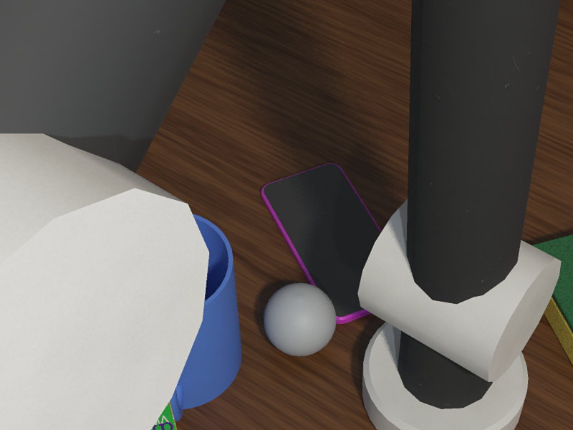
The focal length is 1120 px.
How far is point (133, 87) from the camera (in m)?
0.216
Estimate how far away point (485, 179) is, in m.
0.570
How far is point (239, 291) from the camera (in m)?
0.875
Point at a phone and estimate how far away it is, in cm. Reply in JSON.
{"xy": [325, 232], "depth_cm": 90.1}
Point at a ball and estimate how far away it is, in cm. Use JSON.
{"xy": [299, 319], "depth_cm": 79.7}
